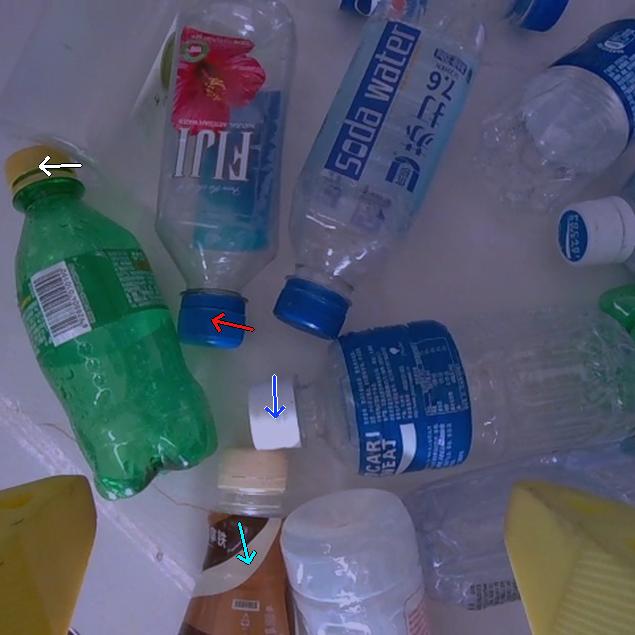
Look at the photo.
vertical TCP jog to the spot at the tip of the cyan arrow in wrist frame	117 mm down
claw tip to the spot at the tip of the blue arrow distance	123 mm
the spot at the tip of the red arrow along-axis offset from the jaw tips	134 mm
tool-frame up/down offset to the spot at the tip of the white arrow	29 mm up
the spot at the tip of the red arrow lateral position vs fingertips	38 mm to the left
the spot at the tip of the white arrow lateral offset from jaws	118 mm to the left
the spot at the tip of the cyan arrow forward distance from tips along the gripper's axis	78 mm
